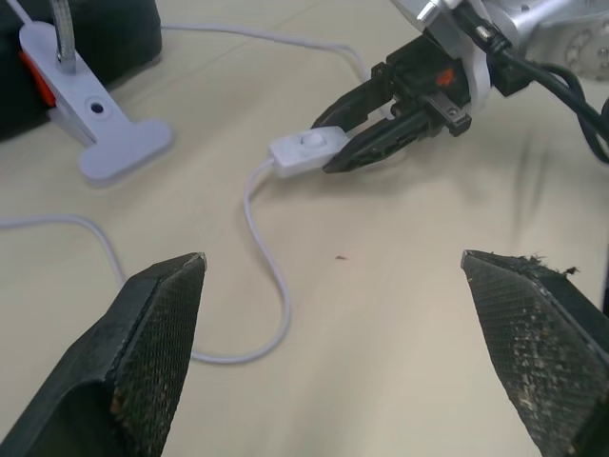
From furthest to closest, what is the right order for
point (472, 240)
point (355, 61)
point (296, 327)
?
point (355, 61)
point (472, 240)
point (296, 327)

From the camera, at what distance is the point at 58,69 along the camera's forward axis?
26.7cm

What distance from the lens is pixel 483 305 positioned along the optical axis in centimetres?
9.2

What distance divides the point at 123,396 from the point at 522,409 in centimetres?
7.6

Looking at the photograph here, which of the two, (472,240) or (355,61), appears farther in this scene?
(355,61)

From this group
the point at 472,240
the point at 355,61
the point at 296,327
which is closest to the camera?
the point at 296,327

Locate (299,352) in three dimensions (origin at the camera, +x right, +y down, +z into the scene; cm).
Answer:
(-0.3, 7.0, 21.2)

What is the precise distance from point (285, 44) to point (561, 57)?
264mm

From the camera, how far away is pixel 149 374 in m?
0.07

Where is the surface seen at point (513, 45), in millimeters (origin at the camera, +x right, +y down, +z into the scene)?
(133, -118, 236)

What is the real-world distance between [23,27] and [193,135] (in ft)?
0.44

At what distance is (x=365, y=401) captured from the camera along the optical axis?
200 mm

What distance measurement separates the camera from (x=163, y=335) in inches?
2.84

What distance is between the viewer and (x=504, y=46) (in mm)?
208

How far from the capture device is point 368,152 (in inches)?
10.00

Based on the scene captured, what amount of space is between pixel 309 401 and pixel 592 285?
21.5 centimetres

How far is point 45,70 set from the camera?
0.867ft

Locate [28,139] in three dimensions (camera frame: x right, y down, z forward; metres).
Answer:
(-0.219, -0.072, 0.294)

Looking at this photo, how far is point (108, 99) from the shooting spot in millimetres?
277

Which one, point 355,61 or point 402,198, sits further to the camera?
point 355,61

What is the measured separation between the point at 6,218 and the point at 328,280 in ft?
0.72

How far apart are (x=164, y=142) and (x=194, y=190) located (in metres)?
0.05
